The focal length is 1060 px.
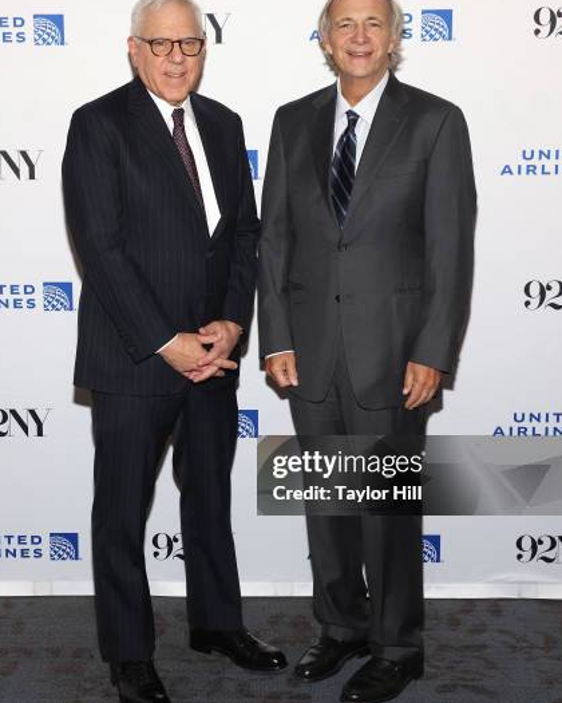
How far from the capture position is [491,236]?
3669 mm

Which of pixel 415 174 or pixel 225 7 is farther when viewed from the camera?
pixel 225 7

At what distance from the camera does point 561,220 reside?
365 cm

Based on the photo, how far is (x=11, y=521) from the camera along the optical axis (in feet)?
12.8

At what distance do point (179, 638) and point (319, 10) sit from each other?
2.14 meters

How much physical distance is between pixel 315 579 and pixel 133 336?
3.26 ft

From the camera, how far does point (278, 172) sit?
10.1 ft

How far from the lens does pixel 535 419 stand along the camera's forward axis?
379cm

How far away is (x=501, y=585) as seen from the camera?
12.8ft

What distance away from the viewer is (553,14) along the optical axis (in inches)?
139

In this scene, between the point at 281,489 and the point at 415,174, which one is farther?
the point at 281,489

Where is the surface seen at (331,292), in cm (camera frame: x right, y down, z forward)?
(14, -17, 299)

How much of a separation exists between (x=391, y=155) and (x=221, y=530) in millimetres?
1221

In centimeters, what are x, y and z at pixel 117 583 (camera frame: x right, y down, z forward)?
(-47, 66, 303)

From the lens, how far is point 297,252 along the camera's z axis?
3.06 m

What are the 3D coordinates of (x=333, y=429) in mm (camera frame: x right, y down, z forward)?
(154, 226, 3107)

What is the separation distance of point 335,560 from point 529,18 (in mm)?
1883

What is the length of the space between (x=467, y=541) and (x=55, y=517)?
1.51 m

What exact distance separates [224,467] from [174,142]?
38.1 inches

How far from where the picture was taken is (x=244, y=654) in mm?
3256

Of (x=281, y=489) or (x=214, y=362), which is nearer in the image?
(x=214, y=362)
